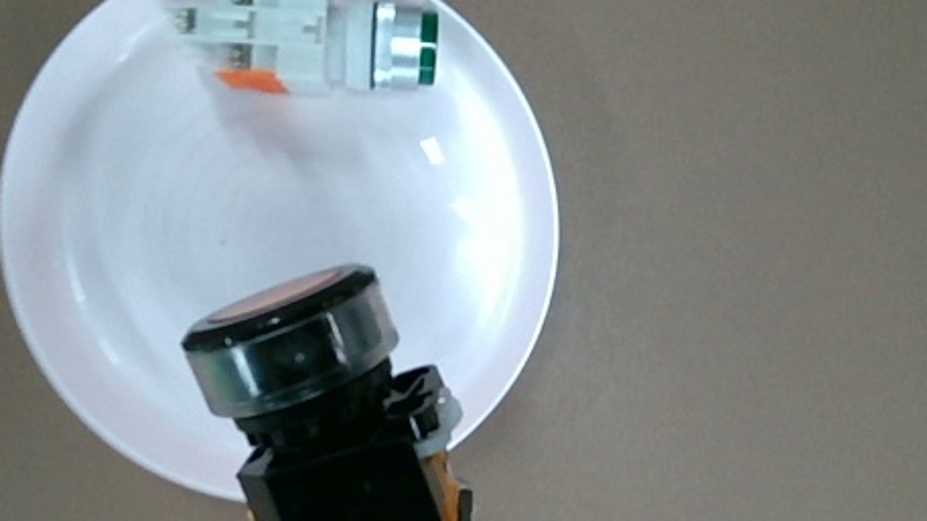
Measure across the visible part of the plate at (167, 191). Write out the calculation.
Real span ≈ 18.5 cm
Edge pixels: (7, 283), (543, 142)
Span in the image = √((543 − 7)² + (283 − 142)²) = 554 px
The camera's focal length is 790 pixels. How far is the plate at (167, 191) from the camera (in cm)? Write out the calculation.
Depth = focal length × real span / span in the image = 790 × 18.5 / 554 = 26.4 cm
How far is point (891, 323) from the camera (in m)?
0.290
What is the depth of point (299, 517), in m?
0.131
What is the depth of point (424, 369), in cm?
15.4
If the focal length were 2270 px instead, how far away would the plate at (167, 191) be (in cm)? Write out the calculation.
Depth = focal length × real span / span in the image = 2270 × 18.5 / 554 = 75.8 cm
